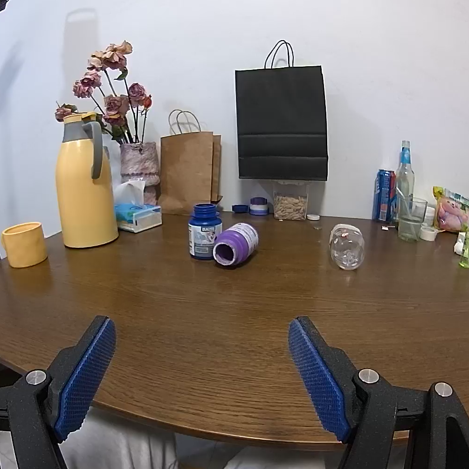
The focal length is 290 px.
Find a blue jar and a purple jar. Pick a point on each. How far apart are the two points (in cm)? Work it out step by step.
Blue jar: pixel (205, 225), depth ~ 52.2 cm
Purple jar: pixel (236, 244), depth ~ 48.3 cm
Gap in the image plane ~ 6.2 cm
Depth gap = 52.2 - 48.3 = 3.9 cm
Straight-line distance = sqrt(gap in the image plane**2 + depth gap**2) = sqrt(6.2**2 + 3.9**2) = 7.3 cm
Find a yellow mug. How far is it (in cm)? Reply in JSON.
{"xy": [24, 244], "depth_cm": 50.9}
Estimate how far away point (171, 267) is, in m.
0.511
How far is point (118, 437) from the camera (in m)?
0.304
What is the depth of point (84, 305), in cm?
38.9
